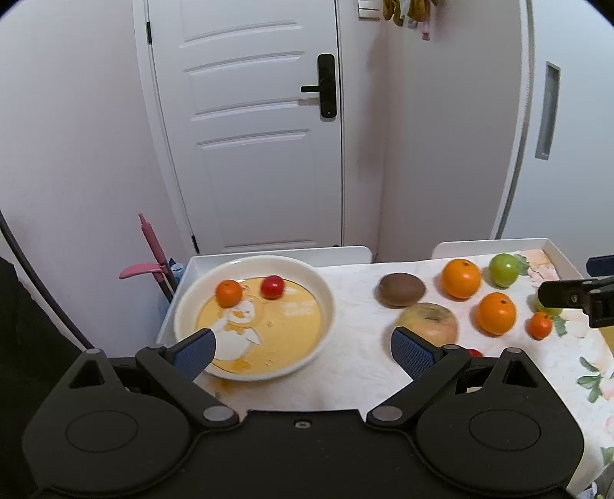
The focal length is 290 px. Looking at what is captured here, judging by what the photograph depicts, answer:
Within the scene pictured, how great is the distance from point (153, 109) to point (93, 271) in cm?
72.7

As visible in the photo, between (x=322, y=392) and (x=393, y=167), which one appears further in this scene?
(x=393, y=167)

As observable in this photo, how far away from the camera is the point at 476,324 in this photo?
32.6 cm

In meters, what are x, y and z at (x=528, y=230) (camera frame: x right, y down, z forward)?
(0.492, -0.081, 0.482)

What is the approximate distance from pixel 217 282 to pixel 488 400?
0.372 m

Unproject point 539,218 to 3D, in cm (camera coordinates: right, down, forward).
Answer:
(51.8, -10.5, 46.4)

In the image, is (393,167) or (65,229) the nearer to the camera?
(65,229)

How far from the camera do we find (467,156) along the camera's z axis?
1.755 feet

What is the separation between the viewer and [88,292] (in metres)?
0.653

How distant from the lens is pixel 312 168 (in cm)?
119.2

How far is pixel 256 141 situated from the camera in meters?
1.106

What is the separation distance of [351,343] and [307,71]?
1.042 meters

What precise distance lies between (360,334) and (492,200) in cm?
39.7

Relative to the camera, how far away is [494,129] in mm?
411

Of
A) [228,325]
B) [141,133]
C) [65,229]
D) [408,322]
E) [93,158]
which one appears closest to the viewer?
[408,322]

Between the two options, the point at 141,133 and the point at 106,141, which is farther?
the point at 141,133

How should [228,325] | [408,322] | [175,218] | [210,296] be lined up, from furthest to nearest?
[175,218] → [210,296] → [228,325] → [408,322]

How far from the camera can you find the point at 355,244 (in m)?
1.456

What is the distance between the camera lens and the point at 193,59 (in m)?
0.857

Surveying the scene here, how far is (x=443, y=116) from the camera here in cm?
59.7

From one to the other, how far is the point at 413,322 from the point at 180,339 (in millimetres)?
251

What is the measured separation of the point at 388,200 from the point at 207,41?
1026 millimetres

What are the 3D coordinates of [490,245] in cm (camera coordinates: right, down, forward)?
(31.6, -3.7, 41.1)
